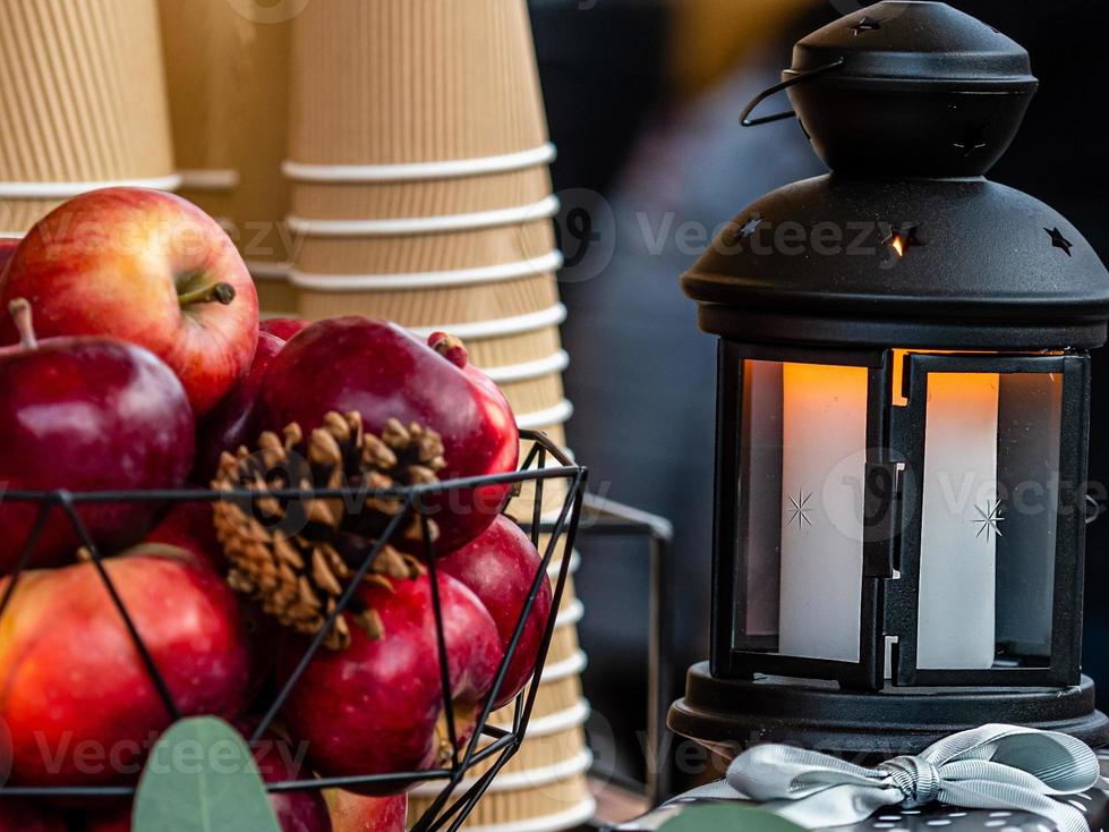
camera range to the black metal lantern located at (897, 408):
801 mm
the red apple located at (97, 665) depth (from camera):
675 mm
nearer of the lit candle located at (820, 508) and the spot at (146, 399):
the spot at (146, 399)
the spot at (460, 167) depth value:
936 mm
distance the spot at (231, 368) to the lit candle located at (820, 508):
187 mm
viewer distance to the spot at (803, 295):
799 mm
the spot at (231, 368) observed depth:
755 mm
distance from the black metal lantern located at (897, 408) to the spot at (460, 167):
216 mm
